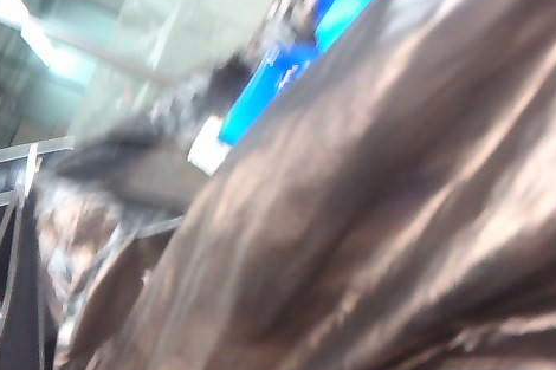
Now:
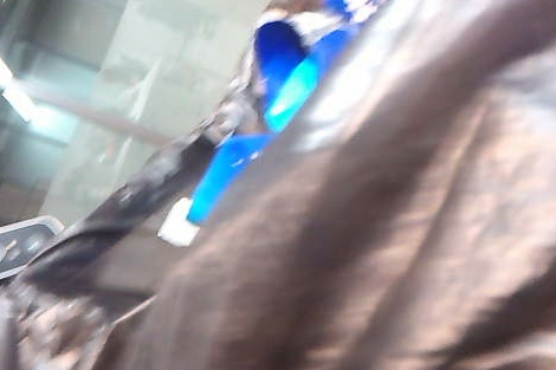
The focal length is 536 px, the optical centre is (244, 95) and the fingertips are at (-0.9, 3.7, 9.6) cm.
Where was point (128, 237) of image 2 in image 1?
[155, 151]
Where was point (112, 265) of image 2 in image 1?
[139, 173]
